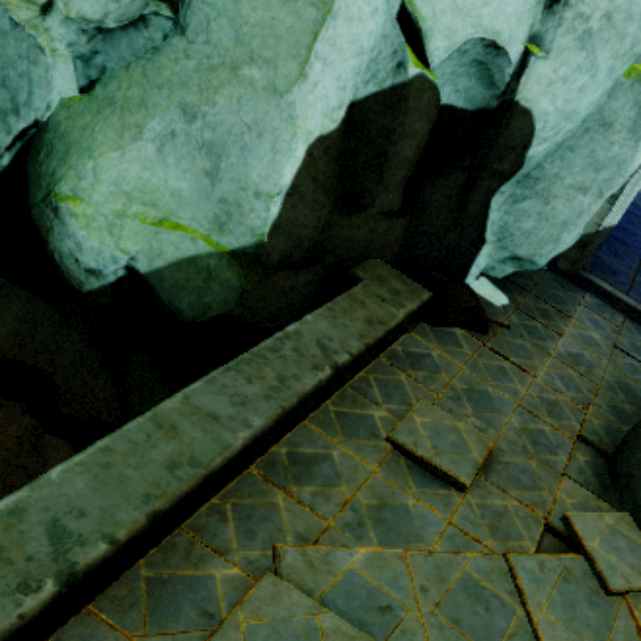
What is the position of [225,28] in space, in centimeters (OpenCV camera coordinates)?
(-86, -284, 699)

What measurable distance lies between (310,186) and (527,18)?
11.4 feet

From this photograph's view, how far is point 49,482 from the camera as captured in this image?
4.31 metres

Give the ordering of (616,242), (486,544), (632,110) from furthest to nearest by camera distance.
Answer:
(616,242) > (632,110) > (486,544)

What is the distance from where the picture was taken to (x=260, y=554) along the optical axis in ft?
16.8

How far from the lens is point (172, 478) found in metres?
4.61

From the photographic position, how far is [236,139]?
23.1 ft

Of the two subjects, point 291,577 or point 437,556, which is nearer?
point 291,577

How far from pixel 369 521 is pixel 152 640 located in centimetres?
220

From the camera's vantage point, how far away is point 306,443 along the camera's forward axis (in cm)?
634

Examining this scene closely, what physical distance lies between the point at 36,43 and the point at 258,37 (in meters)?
2.64

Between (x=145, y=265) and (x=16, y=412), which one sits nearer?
(x=145, y=265)

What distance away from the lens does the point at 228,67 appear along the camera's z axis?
22.9ft

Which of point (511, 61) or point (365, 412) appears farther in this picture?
point (511, 61)

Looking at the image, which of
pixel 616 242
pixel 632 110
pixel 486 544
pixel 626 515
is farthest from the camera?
pixel 616 242

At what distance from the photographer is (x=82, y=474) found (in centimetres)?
443

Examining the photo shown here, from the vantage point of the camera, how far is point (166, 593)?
4612mm

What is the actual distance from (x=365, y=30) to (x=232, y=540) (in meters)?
5.27

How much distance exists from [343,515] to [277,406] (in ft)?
4.01

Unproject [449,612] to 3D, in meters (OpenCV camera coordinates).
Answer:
(1.13, 2.58, 5.08)

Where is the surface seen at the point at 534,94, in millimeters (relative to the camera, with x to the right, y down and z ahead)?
(2848, -2893, 8292)

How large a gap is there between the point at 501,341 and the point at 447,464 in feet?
11.5

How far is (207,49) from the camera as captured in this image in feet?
23.2
